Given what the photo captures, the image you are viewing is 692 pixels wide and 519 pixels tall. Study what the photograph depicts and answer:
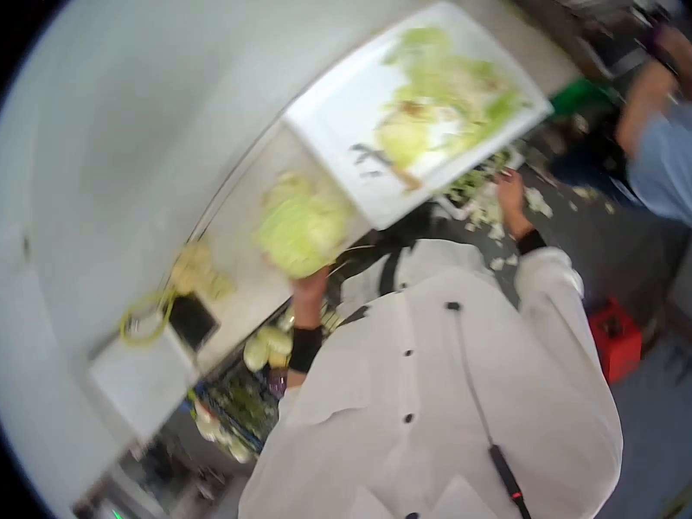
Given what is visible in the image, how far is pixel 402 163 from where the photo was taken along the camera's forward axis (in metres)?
0.633

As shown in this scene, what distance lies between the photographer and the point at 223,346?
1.071 m

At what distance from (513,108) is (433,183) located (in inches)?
12.36

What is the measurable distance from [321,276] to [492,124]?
55.7 centimetres

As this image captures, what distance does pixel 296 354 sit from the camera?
1.579ft

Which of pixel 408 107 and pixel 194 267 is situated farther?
pixel 194 267

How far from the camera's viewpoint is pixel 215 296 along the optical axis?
3.245 ft

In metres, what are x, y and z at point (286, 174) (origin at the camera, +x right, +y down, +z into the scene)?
(-0.177, -0.248, 0.741)

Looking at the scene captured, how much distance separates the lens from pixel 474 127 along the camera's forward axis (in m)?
0.554

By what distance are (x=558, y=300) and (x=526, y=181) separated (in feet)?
4.300

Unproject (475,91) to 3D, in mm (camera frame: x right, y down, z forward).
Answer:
(317, -438, 522)

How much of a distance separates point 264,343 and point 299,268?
94.4cm

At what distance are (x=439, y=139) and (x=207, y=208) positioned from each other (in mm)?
778

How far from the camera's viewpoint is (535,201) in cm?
116.2

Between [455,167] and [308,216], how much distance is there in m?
0.429

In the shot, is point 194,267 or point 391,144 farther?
point 194,267

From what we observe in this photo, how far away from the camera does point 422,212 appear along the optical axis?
2.040m

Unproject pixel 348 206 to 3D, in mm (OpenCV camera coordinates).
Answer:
(6, -142, 702)

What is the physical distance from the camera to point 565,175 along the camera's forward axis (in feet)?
3.528

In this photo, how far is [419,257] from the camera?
52.8 centimetres
